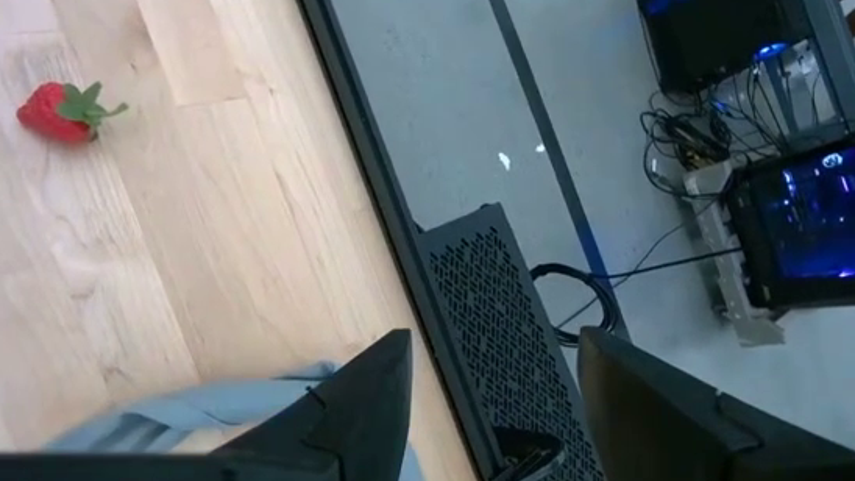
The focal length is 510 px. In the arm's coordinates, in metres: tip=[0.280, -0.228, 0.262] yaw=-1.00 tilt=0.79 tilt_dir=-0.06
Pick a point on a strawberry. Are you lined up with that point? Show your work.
Strawberry: pixel (63, 113)
Going straight down, the gripper lands at: (251, 376)
Gap right in the picture ≈ -0.123 m
Gap up in the picture ≈ 0.142 m
Picture right, in the arm's axes = (cos(yaw), sin(yaw)) = (cos(-1.00), sin(-1.00)) = (0.540, -0.841)
Picture up, in the arm's axes = (-sin(yaw), cos(yaw)) = (0.841, 0.540)
Move = gap right · picture right + gap up · picture up = -0.123 · (0.540, -0.841) + 0.142 · (0.841, 0.540) = (0.053, 0.180) m
Goal = tip + move = (0.280, -0.228) + (0.053, 0.180) = (0.333, -0.048) m
Length of the move = √(0.053² + 0.180²) = 0.188 m
Lined up (within 0.02 m)? 0.188 ≥ 0.02, so no
